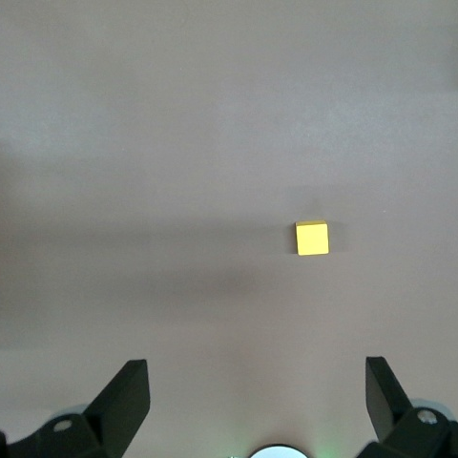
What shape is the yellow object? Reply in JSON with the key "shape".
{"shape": "cube"}
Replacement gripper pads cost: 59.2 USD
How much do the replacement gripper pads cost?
The replacement gripper pads cost 59.2 USD.
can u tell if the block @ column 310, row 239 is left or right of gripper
Right.
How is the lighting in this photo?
Soft, with faint shadows
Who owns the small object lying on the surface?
The photo can't show who owns it.
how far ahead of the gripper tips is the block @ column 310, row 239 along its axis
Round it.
About 17 inches.
